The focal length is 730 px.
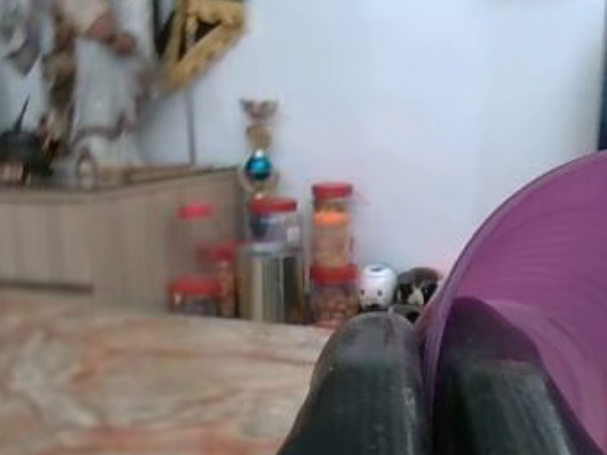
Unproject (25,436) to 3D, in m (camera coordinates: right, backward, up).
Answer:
(-0.255, -0.681, -0.194)

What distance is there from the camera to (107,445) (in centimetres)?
65.3

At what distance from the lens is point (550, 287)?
13.6 centimetres

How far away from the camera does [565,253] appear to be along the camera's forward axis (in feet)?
0.421

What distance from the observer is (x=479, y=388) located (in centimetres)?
6.8

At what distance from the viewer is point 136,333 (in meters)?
1.019

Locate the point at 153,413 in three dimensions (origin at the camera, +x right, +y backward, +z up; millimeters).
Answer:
(-148, -728, -186)

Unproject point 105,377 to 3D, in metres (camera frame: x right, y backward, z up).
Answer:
(-0.222, -0.835, -0.172)

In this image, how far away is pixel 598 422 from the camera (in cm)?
13.9

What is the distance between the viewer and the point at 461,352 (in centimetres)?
7.7

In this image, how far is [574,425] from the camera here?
0.210ft

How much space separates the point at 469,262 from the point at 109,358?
864 mm

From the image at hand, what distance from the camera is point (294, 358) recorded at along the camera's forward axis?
2.954 ft
